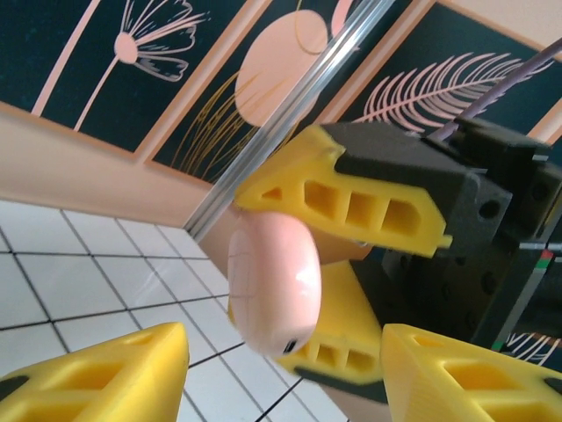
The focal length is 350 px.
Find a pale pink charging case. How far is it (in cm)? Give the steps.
Location: (274, 263)
Edge pixels: (274, 213), (274, 356)
Span in the image = 356 - 213 = 143 px
Actual span: about 4.3 cm
Depth = focal length * actual span / span in the image = 350 * 4.3 / 143 = 10.5 cm
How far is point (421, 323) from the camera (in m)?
0.140
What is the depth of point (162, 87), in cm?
53.8
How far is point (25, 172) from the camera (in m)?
0.471
